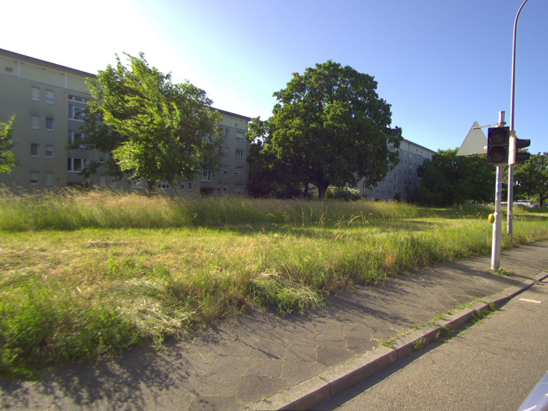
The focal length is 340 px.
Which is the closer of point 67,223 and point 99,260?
point 99,260

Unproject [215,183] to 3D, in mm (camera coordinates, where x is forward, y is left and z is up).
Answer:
(50976, 8613, 3215)

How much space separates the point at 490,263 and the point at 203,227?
8183 millimetres

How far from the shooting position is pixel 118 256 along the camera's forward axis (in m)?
6.10

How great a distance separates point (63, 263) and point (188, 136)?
24.4m

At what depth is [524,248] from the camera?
33.1ft

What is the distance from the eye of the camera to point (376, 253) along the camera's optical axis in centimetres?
678

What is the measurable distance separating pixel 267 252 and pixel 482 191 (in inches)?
3240

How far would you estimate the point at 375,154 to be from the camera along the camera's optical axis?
113 ft

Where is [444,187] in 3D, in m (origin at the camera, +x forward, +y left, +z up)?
(64.35, -32.87, 3.25)

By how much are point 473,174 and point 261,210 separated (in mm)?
73100

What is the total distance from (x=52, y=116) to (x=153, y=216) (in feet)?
102

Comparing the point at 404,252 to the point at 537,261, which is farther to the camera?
the point at 537,261

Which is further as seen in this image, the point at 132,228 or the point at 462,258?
the point at 132,228

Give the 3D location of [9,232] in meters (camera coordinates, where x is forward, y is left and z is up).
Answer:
(8.81, 6.63, -0.64)

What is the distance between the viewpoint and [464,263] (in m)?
7.62

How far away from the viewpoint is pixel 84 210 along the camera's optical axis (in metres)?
10.3

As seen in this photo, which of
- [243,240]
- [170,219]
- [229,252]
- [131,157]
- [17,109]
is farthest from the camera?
[17,109]

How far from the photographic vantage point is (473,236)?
28.5 ft

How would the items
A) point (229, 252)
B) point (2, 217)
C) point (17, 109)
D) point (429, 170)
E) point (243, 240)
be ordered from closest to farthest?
point (229, 252) → point (243, 240) → point (2, 217) → point (17, 109) → point (429, 170)

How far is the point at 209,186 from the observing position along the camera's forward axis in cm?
5014

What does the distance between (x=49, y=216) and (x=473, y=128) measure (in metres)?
11.2

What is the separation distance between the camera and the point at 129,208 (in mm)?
11561
